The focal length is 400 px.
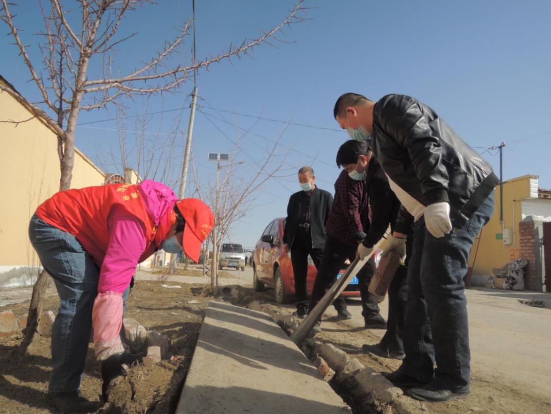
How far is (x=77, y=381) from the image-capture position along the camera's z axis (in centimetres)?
203

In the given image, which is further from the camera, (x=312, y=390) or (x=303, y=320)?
(x=303, y=320)

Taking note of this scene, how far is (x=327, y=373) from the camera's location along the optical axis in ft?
7.76

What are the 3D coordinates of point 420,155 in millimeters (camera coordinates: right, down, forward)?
(694, -245, 1896)

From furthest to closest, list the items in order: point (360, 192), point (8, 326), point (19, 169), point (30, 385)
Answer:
point (19, 169) → point (360, 192) → point (8, 326) → point (30, 385)

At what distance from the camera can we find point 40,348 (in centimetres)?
280

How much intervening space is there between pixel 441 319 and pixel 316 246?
2923 millimetres

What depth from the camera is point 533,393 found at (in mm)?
2334

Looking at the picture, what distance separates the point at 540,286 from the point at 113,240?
48.6ft

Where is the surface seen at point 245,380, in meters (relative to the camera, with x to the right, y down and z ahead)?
(-0.15, 0.87, 1.99)

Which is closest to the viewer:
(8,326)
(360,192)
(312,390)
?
(312,390)

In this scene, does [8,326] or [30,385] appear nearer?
[30,385]

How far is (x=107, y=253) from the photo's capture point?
1995 millimetres

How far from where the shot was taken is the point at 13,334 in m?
3.09

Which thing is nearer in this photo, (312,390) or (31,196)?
(312,390)

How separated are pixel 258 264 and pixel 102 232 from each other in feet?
19.4

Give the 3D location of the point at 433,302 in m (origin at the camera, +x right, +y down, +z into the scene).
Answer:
(0.77, 0.46, 1.94)

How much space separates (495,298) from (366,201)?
6583mm

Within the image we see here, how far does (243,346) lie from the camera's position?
8.64ft

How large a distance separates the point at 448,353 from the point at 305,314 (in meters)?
2.73

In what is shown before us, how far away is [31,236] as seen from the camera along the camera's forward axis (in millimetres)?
2211

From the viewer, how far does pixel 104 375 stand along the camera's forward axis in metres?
2.05

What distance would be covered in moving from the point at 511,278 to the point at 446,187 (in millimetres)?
13715
